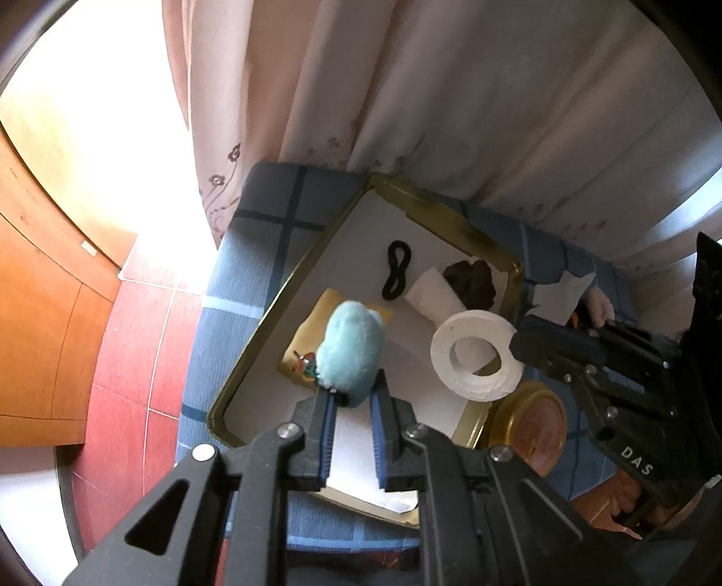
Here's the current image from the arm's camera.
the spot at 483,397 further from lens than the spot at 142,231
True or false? false
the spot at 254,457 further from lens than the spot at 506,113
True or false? false
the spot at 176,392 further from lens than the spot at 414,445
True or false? true
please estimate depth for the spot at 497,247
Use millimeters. That's 264mm.
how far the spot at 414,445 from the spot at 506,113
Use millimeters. ~324mm
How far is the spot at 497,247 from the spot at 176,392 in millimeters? The distance is about 1041mm.
